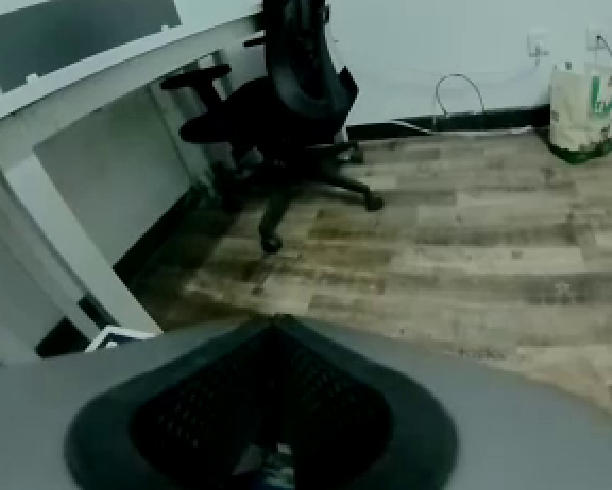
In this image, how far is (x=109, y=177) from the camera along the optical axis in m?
1.054

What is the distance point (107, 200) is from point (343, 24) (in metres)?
1.186

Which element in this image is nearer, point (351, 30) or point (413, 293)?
point (413, 293)

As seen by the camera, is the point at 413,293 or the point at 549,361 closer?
the point at 549,361

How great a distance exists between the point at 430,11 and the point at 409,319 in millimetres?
1113

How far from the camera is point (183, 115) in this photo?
128.6 centimetres

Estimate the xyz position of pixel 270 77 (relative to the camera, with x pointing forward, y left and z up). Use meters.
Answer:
(0.771, 0.090, 0.444)

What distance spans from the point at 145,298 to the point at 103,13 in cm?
101.8

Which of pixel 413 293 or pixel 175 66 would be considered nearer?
pixel 175 66

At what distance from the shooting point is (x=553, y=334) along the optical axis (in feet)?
2.142

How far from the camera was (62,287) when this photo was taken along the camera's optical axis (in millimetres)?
844

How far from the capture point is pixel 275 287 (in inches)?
39.36

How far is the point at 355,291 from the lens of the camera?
2.993 feet

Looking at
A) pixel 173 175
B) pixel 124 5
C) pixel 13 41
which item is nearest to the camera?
pixel 13 41

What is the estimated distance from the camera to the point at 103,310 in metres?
0.474

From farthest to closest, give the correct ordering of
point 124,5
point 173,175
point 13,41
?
point 173,175, point 124,5, point 13,41

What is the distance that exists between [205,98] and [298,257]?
22.98 inches

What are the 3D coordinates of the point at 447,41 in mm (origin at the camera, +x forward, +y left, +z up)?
(1068, -593, 783)

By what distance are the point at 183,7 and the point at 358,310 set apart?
1429 mm

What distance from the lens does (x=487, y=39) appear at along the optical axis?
101.4 centimetres

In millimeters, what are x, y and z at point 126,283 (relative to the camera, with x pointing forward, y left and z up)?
(1170, 692, -175)

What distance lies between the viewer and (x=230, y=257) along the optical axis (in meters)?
1.152
